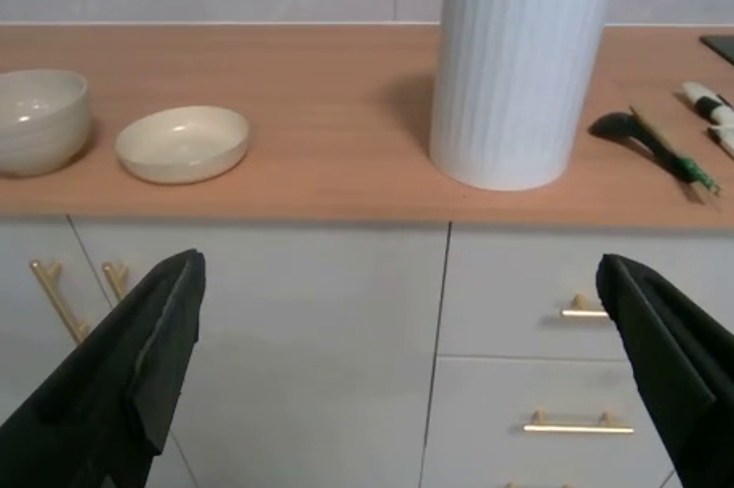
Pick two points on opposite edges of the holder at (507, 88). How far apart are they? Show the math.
True span ~ 13.2 cm
Opposite edges: (434, 82), (586, 95)
Apparent span = sqrt((586 - 434)**2 + (95 - 82)**2) = 153 px
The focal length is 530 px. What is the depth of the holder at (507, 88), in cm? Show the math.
Depth = focal length * true span / apparent span = 530 * 13.2 / 153 = 45.7 cm
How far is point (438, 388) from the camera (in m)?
0.698
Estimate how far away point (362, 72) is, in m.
0.716
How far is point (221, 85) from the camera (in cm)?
67.9
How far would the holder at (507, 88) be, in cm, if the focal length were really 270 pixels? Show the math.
Depth = focal length * true span / apparent span = 270 * 13.2 / 153 = 23.3 cm
